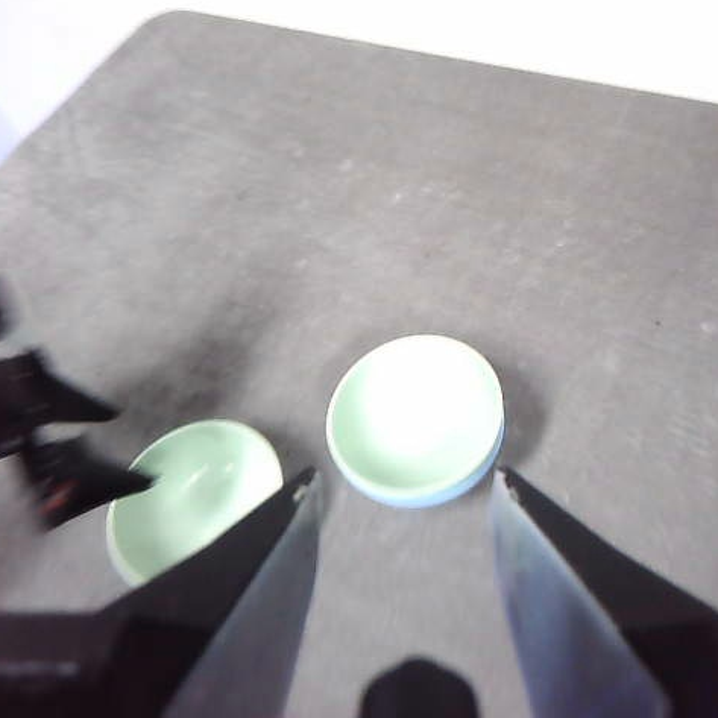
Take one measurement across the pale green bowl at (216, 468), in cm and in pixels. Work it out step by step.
Real size ≈ 14.3 cm
Edge pixels: (108, 550), (258, 433)
Size in pixels = √((258 − 108)² + (550 − 433)²) = 190 px
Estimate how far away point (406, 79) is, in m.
0.81
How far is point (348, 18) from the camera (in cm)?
85.2
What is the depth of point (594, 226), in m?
0.66
